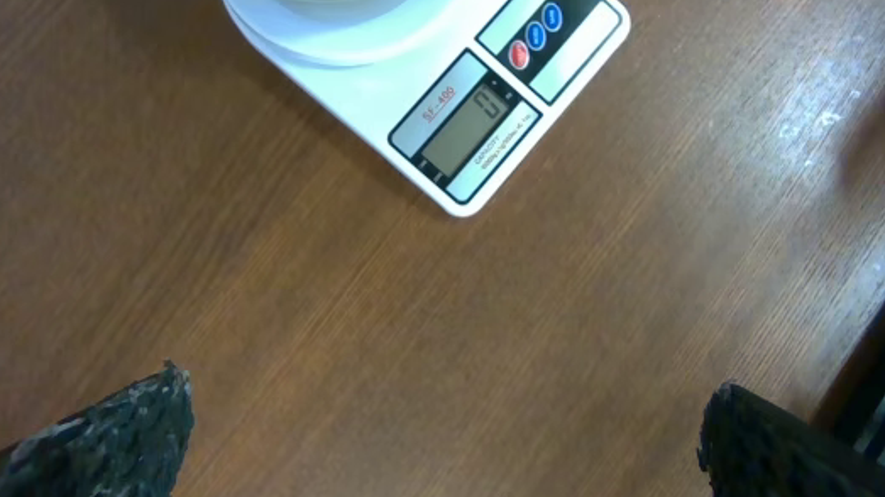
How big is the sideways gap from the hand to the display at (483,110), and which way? Right by 15 mm.
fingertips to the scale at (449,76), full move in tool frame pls Left by 4 mm, up by 9 mm, forward by 228 mm.
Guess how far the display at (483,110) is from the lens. 297 mm.
